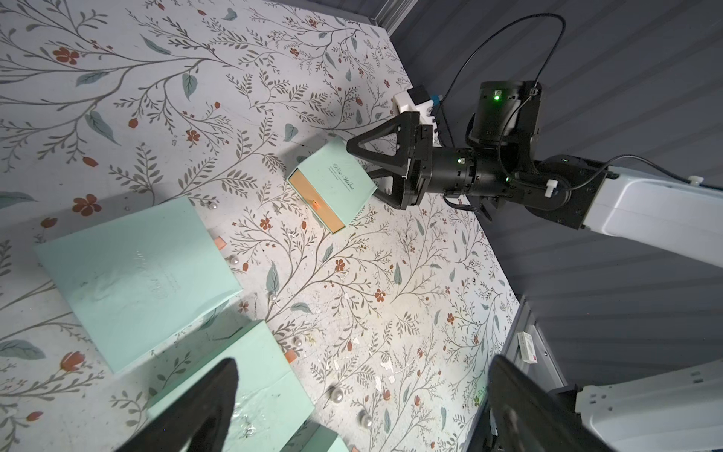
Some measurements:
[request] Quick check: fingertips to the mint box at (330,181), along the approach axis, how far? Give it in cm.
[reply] 24.8
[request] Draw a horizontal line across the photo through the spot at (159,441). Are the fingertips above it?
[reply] yes
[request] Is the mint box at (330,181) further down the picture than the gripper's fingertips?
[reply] no
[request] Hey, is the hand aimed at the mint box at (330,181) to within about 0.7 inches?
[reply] no
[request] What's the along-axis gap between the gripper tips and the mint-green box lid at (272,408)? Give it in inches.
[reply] 2.5
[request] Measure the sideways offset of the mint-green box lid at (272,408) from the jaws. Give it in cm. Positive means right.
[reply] -7.4
